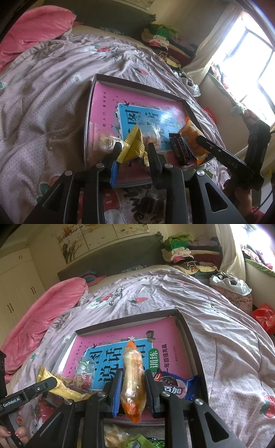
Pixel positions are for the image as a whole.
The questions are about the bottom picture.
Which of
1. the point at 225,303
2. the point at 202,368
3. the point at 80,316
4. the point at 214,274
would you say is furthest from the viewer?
the point at 214,274

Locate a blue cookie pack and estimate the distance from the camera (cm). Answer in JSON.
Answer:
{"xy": [173, 386], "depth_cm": 12.1}

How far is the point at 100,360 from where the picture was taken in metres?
0.225

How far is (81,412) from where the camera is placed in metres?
0.057

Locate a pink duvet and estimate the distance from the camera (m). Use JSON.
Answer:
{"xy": [46, 319], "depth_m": 0.524}

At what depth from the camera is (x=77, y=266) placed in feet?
5.356

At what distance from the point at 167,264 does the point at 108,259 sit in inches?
40.18

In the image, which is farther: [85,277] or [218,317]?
[85,277]

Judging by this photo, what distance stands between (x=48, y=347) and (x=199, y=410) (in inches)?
17.69

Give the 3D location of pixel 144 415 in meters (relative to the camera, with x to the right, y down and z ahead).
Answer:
(0.011, 0.104, 0.118)

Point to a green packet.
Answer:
(137, 444)

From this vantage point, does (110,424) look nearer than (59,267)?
Yes

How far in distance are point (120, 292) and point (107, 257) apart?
1643 mm

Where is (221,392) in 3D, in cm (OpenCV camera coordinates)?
(13.1, 8.3, 11.6)

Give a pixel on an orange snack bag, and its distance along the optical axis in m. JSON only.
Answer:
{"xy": [133, 376], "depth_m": 0.102}

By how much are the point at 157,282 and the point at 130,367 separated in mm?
589

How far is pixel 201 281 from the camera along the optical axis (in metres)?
1.130

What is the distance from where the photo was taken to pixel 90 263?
161.8 centimetres

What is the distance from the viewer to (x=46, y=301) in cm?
60.9

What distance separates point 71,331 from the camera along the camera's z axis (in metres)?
0.334

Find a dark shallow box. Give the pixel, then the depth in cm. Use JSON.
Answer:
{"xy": [189, 334], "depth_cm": 17.9}

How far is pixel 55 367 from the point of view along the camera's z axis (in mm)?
209

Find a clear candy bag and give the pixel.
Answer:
(83, 373)
